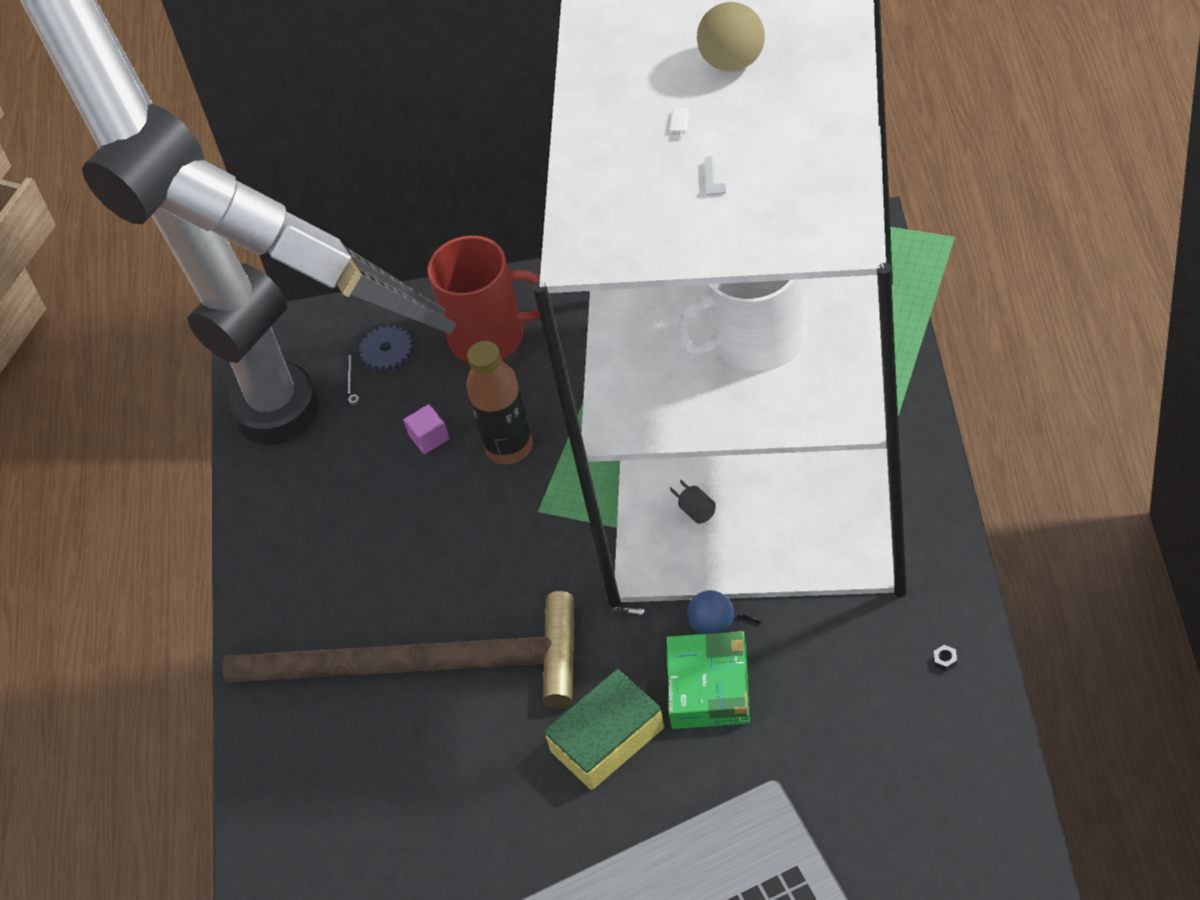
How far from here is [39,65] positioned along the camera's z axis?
3730 millimetres

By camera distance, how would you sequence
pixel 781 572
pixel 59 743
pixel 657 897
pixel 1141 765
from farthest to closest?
pixel 59 743
pixel 1141 765
pixel 781 572
pixel 657 897

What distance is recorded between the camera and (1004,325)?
3.142 meters

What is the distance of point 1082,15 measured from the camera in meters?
3.477

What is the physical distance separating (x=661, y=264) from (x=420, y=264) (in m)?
1.139

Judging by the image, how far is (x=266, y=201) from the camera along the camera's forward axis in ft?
6.065

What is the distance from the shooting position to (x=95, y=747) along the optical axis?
293.2cm

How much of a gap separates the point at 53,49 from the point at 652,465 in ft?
2.352

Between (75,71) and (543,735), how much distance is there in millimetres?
715

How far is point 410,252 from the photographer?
2842 millimetres

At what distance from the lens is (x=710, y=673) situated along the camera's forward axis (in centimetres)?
203.5

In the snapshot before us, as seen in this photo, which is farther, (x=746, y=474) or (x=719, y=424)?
(x=746, y=474)

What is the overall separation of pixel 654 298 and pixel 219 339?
1.429ft

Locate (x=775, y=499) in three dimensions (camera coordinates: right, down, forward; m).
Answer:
(0.167, 0.047, 2.163)

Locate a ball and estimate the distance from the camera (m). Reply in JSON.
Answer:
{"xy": [710, 612], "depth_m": 2.060}

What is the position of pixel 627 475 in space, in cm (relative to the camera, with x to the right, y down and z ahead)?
(2.7, 2.5, 220.3)

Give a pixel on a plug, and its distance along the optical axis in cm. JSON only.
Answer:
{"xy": [678, 122], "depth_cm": 184.1}

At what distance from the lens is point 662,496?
2.183 meters
